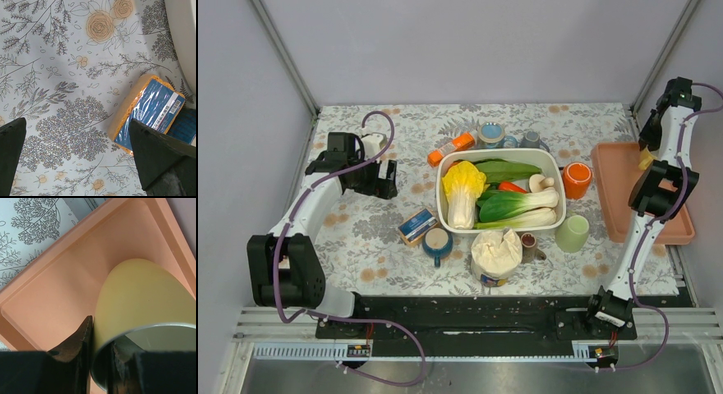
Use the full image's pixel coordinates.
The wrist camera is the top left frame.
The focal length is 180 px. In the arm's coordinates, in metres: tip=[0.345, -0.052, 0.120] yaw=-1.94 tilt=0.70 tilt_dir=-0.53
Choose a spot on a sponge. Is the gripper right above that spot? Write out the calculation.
Sponge: pixel (150, 107)
Where the gripper would land: (67, 98)
Gap right in the picture ≈ 0.110 m
Gap up in the picture ≈ -0.009 m
Picture right, in the arm's axes = (cos(yaw), sin(yaw)) = (cos(-1.94), sin(-1.94)) = (-0.361, -0.933)
Picture up, in the arm's axes = (-sin(yaw), cos(yaw)) = (0.933, -0.361)
Move = gap right · picture right + gap up · picture up = 0.110 · (-0.361, -0.933) + (-0.009) · (0.933, -0.361) = (-0.048, -0.099) m
New position = tip + move = (0.345, -0.052) + (-0.048, -0.099) = (0.297, -0.151) m
Length of the move = √((-0.048)² + (-0.099)²) = 0.110 m
Lined up (within 0.02 m)? 0.110 ≥ 0.02, so no
